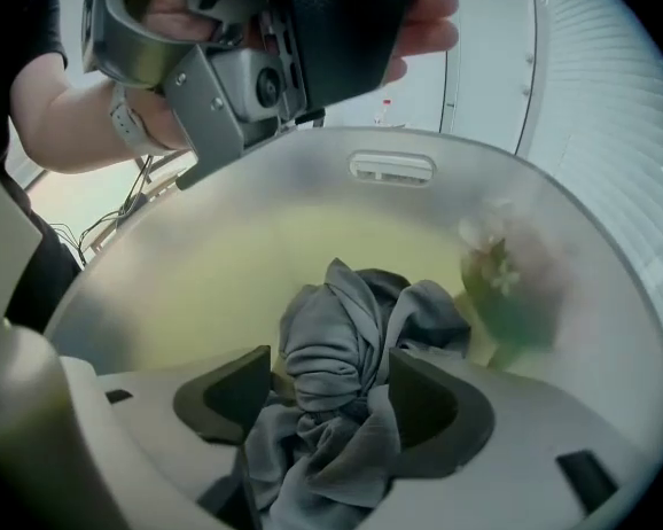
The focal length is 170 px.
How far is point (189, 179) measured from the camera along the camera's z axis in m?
0.07

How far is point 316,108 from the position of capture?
7.5 cm

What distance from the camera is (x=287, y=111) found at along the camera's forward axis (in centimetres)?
7.4

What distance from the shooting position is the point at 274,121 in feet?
0.23
